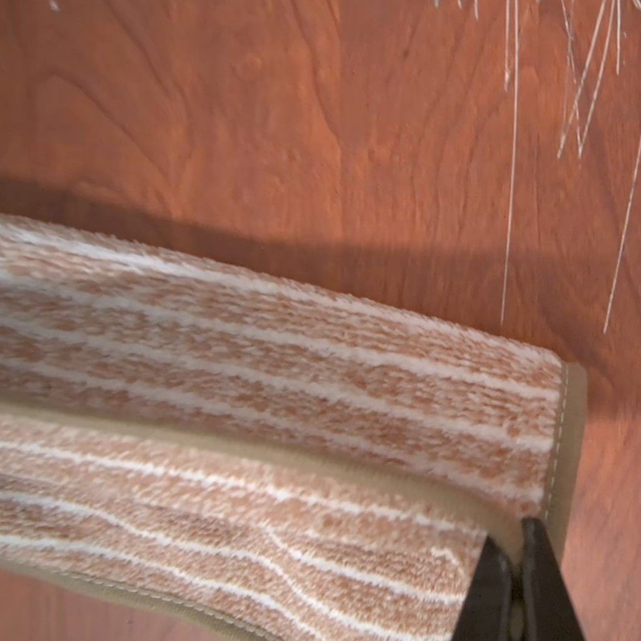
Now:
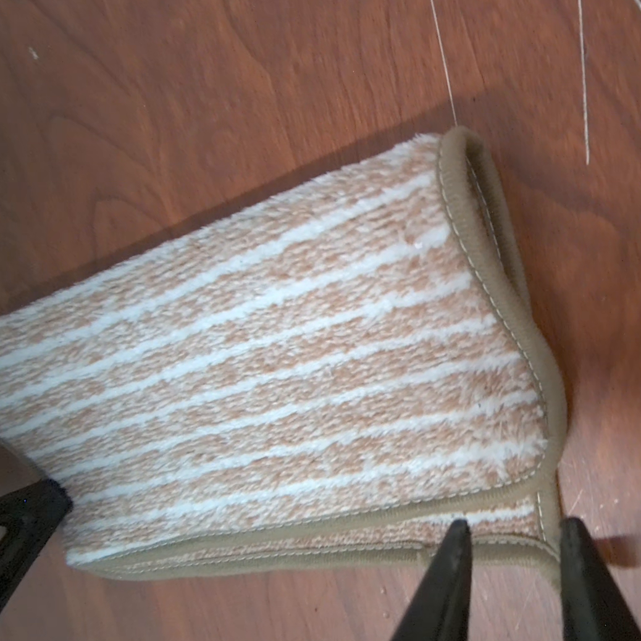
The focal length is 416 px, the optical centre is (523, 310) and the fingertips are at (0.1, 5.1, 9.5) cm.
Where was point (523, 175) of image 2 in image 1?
[550, 322]
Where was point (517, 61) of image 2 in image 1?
[570, 235]
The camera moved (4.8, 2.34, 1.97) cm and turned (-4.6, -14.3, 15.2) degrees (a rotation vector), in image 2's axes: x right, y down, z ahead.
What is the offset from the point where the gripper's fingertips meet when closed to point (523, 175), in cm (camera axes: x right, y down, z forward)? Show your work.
In image 1: (550, 322)
Lens distortion: small
With the camera's turn undone = (550, 322) rotated by (4.6, 14.3, -15.2) degrees = (655, 266)
Shift in x = 655 - 523 = 132 px
Pixels from centre = 655 - 523 = 132 px
Depth = (focal length * move right - pixels from centre * move ahead) / shift = (416 * 4.8 - 132 * 1.97) / 132 = (1996.8 - 260.04) / 132 = 1736.76 / 132 = 13.2 cm
Right of the camera ≈ 0.0 cm
Down from the camera ≈ -4.0 cm
From the fingertips = (right, down, depth) - fingertips = (0.0, -4.0, 13.2) - (0.1, 5.1, 9.5) = (-0.1, -9.1, 3.7) cm
Would the fingertips close on that exact spot? no
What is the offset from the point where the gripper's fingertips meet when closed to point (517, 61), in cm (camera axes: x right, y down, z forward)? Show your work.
In image 1: (570, 235)
Lens distortion: small
With the camera's turn undone = (570, 235) rotated by (4.6, 14.3, -15.2) degrees = (653, 170)
Shift in x = 653 - 517 = 136 px
Pixels from centre = 653 - 523 = 130 px
Depth = (focal length * move right - pixels from centre * move ahead) / shift = (416 * 4.8 - 130 * 1.97) / 136 = (1996.8 - 256.1) / 136 = 1740.7 / 136 = 12.8 cm
Right of the camera ≈ -0.2 cm
Down from the camera ≈ -7.1 cm
From the fingertips = (right, down, depth) - fingertips = (-0.2, -7.1, 12.8) - (0.1, 5.1, 9.5) = (-0.3, -12.2, 3.3) cm
Would the fingertips close on that exact spot? no
